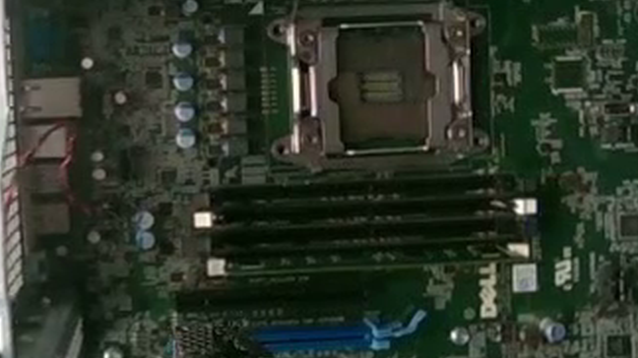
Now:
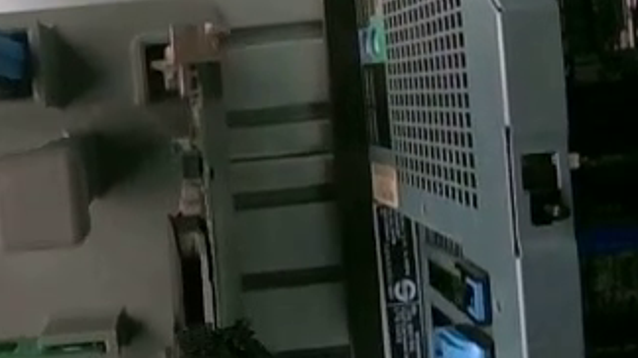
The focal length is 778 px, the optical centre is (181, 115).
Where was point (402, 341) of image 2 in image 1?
out of view
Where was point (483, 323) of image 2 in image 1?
out of view
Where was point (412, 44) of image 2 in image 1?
out of view
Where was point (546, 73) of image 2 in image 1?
out of view
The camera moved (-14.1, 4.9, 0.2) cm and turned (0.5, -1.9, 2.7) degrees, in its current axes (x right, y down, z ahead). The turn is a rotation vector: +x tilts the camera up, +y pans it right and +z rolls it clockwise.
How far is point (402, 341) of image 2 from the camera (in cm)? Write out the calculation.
Same point in image 1: out of view, so can't triangulate
Estimated depth: about 36.2 cm
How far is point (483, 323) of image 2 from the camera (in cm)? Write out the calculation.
Same point in image 1: out of view, so can't triangulate
Estimated depth: about 23.0 cm
